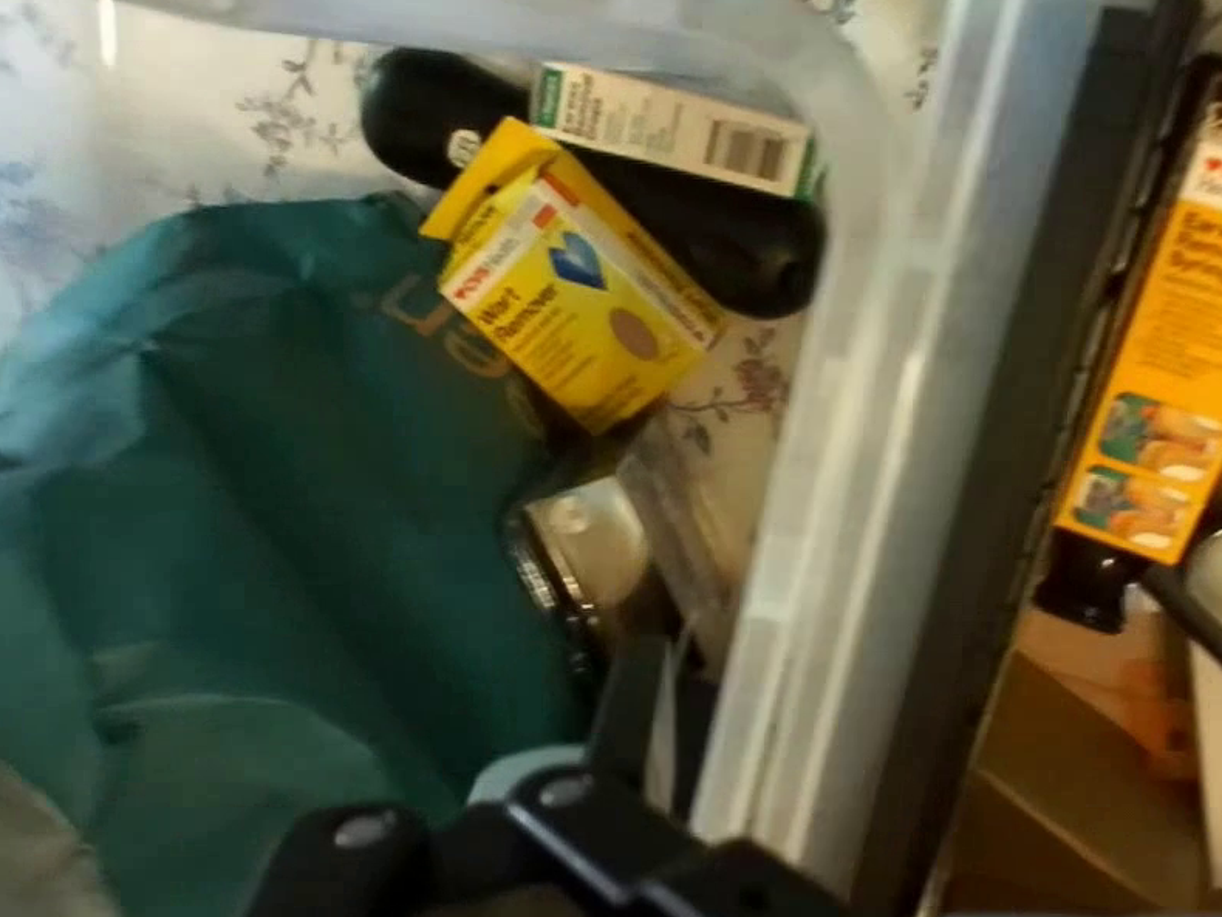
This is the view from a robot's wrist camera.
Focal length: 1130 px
The horizontal direction the yellow box at pixel [582, 300] must move in the image to reach the teal bag at pixel [177, 579] is left.
the depth move for the teal bag at pixel [177, 579] to reach the yellow box at pixel [582, 300], relative to the camera, is farther
In this shot, the vertical image direction of the yellow box at pixel [582, 300] with respect to the teal bag at pixel [177, 579] is up.
